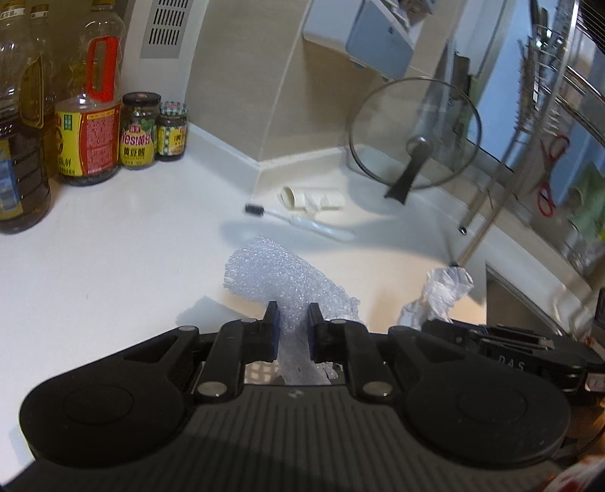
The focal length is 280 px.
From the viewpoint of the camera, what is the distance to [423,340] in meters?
0.083

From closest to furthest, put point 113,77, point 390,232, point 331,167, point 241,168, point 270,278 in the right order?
point 270,278 < point 113,77 < point 241,168 < point 390,232 < point 331,167

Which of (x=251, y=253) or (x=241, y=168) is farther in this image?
(x=241, y=168)

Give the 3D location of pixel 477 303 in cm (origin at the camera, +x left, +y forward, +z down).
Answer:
(-33.3, 42.8, 11.6)

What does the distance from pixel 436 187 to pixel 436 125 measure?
18.1cm

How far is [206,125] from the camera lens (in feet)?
1.530

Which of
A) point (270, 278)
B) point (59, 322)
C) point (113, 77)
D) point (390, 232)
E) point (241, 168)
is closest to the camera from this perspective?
point (270, 278)

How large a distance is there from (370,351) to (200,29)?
1.850ft

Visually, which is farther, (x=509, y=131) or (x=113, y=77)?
(x=509, y=131)

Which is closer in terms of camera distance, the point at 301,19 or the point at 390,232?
the point at 301,19

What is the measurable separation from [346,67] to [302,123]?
5.66 inches

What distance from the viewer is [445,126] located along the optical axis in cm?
67.0

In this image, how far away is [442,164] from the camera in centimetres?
69.6

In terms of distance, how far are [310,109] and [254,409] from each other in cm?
47.8

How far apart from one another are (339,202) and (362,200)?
0.359ft

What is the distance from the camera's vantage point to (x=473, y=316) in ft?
1.292

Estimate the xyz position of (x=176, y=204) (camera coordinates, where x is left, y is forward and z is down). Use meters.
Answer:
(0.171, 0.379, -0.052)

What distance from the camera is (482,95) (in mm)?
664

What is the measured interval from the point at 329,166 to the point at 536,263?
663 millimetres

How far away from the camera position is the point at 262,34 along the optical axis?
0.338 meters

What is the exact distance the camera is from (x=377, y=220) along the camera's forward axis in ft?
1.769

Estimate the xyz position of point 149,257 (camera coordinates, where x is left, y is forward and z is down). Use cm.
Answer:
(16.5, 29.0, 2.0)

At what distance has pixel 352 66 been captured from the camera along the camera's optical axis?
1.513 feet
